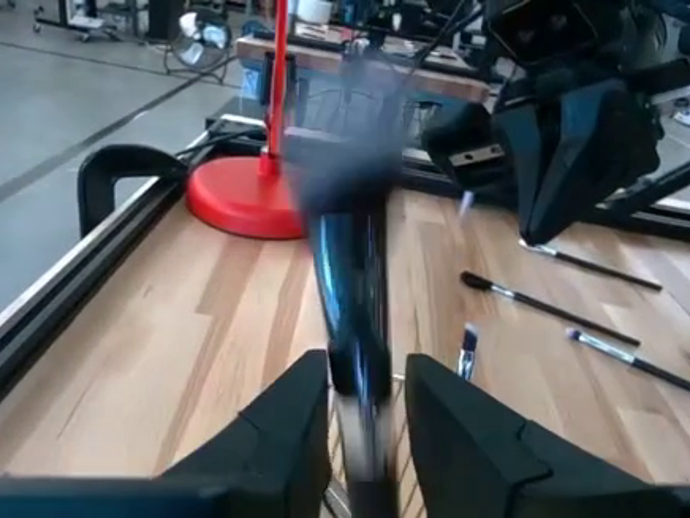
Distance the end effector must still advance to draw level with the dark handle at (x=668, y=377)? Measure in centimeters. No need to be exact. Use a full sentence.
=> The dark handle at (x=668, y=377) lies ahead of the gripper tips, along the gripper axis, by 24 centimeters.
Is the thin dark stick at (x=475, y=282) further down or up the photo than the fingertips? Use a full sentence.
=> The thin dark stick at (x=475, y=282) is further up in the photo.
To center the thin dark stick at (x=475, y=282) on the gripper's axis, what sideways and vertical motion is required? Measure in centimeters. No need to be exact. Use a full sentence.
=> To center the thin dark stick at (x=475, y=282) on the tool axis, the gripper moves 12 centimeters right and 9 centimeters down.
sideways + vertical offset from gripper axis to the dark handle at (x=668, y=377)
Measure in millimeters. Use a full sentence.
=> Aligning the claw with the dark handle at (x=668, y=377) in the tool frame takes 242 millimeters right and 135 millimeters down.
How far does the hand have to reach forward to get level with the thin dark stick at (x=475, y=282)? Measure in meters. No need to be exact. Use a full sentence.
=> Moving straight along its axis, the tool tip reaches the level of the thin dark stick at (x=475, y=282) after 0.33 meters.
